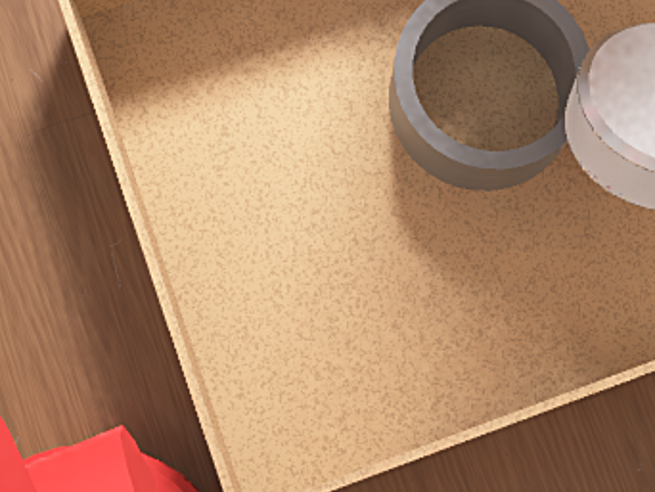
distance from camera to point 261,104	714 millimetres
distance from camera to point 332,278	700 millimetres
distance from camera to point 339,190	707 millimetres
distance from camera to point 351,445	686 millimetres
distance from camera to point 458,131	713 millimetres
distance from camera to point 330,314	697 millimetres
